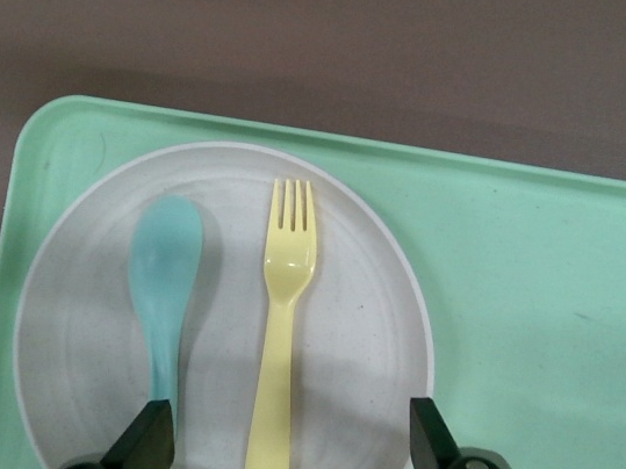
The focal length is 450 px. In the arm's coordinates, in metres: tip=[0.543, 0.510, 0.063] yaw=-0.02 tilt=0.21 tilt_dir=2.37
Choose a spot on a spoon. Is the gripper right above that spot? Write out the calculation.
Spoon: pixel (164, 282)
Going straight down, the gripper lands at: (315, 373)
Gap right in the image ≈ -0.069 m
Gap up in the image ≈ 0.046 m
Image right, in the arm's axes = (cos(yaw), sin(yaw)) = (cos(-0.02), sin(-0.02)) = (1.000, -0.020)
Image up, in the arm's axes = (-sin(yaw), cos(yaw)) = (0.020, 1.000)
Move = gap right × image right + gap up × image up = -0.069 × (1.000, -0.020) + 0.046 × (0.020, 1.000) = (-0.068, 0.047) m
Target = tip + move = (0.543, 0.510) + (-0.068, 0.047) = (0.475, 0.557) m
Distance to move = √((-0.068)² + 0.047²) = 0.083 m
Lined up (within 0.02 m)? 0.083 ≥ 0.02, so no
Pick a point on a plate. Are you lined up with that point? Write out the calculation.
Plate: pixel (366, 303)
Going straight down, the gripper lands at: (315, 373)
Gap right in the image ≈ 0.024 m
Gap up in the image ≈ 0.034 m
Image right, in the arm's axes = (cos(yaw), sin(yaw)) = (cos(-0.02), sin(-0.02)) = (1.000, -0.020)
Image up, in the arm's axes = (-sin(yaw), cos(yaw)) = (0.020, 1.000)
Move = gap right × image right + gap up × image up = 0.024 × (1.000, -0.020) + 0.034 × (0.020, 1.000) = (0.025, 0.034) m
Target = tip + move = (0.543, 0.510) + (0.025, 0.034) = (0.568, 0.544) m
Distance to move = √(0.025² + 0.034²) = 0.042 m
Lined up (within 0.02 m)? 0.042 ≥ 0.02, so no
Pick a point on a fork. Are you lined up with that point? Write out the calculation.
Fork: pixel (276, 352)
Going straight down, the gripper lands at: (315, 373)
Gap right in the image ≈ -0.018 m
Gap up in the image ≈ 0.012 m
Image right, in the arm's axes = (cos(yaw), sin(yaw)) = (cos(-0.02), sin(-0.02)) = (1.000, -0.020)
Image up, in the arm's axes = (-sin(yaw), cos(yaw)) = (0.020, 1.000)
Move = gap right × image right + gap up × image up = -0.018 × (1.000, -0.020) + 0.012 × (0.020, 1.000) = (-0.018, 0.012) m
Target = tip + move = (0.543, 0.510) + (-0.018, 0.012) = (0.525, 0.522) m
Distance to move = √((-0.018)² + 0.012²) = 0.022 m
Lined up (within 0.02 m)? 0.022 ≥ 0.02, so no
